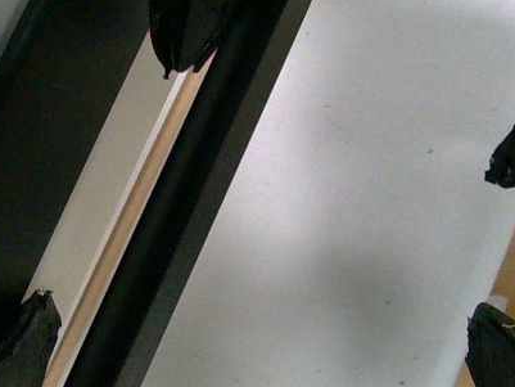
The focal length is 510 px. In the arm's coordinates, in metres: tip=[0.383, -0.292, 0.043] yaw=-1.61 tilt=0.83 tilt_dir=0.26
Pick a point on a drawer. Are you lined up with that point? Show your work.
Drawer: at (401, 197)
Going straight down, the gripper lands at: (312, 314)
Gap right in the image: about 0.040 m
Gap up in the image: about 0.050 m
Image right, in the arm's axes = (cos(yaw), sin(yaw)) = (cos(-1.61), sin(-1.61)) = (-0.039, -0.999)
Image up, in the arm's axes = (-sin(yaw), cos(yaw)) = (0.999, -0.039)
Move = gap right * image right + gap up * image up = 0.040 * (-0.039, -0.999) + 0.050 * (0.999, -0.039) = (0.048, -0.042) m
Goal = tip + move = (0.383, -0.292) + (0.048, -0.042) = (0.431, -0.334) m
Length of the move = sqrt(0.048^2 + (-0.042)^2) = 0.064 m
Lined up (within 0.02 m)? 0.064 >= 0.02, so no
